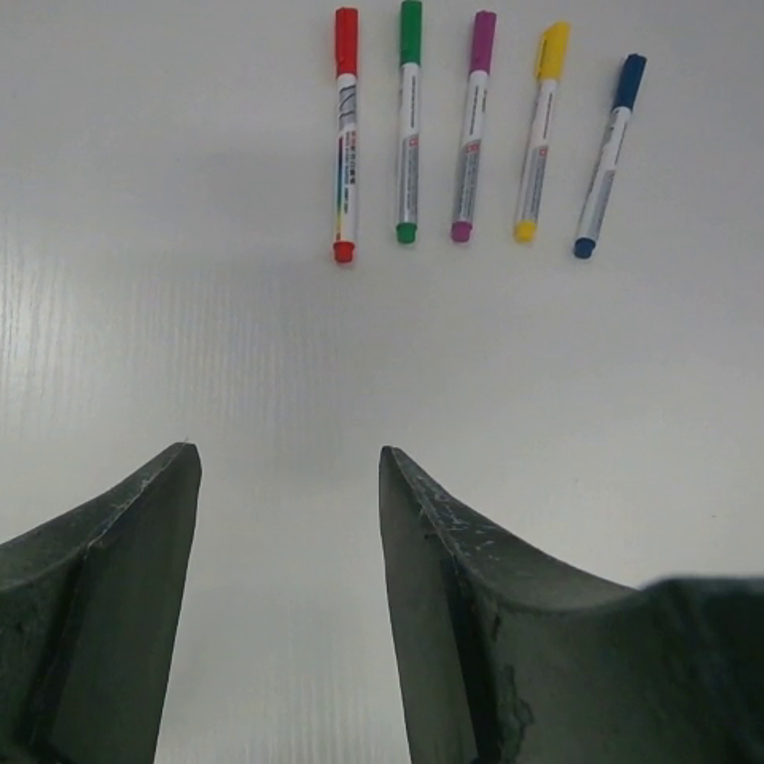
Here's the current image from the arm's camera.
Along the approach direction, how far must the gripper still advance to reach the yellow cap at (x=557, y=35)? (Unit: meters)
0.303
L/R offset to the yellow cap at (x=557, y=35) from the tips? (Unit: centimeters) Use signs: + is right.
13.5
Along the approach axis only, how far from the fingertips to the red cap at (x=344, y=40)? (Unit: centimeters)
25.7
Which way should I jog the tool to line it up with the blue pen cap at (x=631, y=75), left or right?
right
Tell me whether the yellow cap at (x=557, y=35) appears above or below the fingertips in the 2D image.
above
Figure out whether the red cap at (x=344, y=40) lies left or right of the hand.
right
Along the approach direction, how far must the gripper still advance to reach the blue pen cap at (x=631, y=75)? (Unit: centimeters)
29.4
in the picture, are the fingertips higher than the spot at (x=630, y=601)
yes
